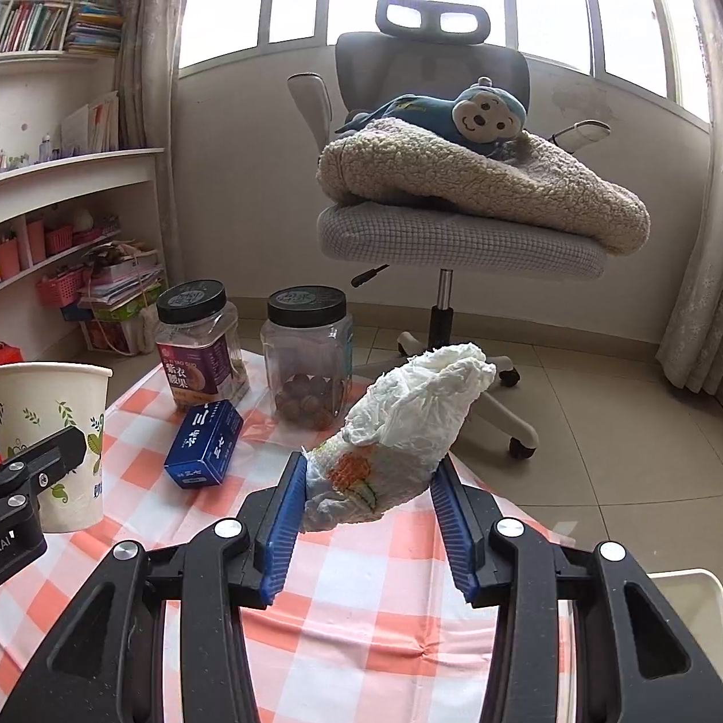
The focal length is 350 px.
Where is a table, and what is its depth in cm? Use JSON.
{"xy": [372, 579], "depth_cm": 27.6}
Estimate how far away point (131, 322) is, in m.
1.07
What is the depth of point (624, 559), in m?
0.06
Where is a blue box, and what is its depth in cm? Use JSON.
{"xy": [204, 442], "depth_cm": 34.4}
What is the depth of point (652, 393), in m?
0.99
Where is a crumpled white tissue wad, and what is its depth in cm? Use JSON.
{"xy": [400, 436], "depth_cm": 10.3}
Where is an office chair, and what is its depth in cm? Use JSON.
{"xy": [457, 240], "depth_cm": 41.6}
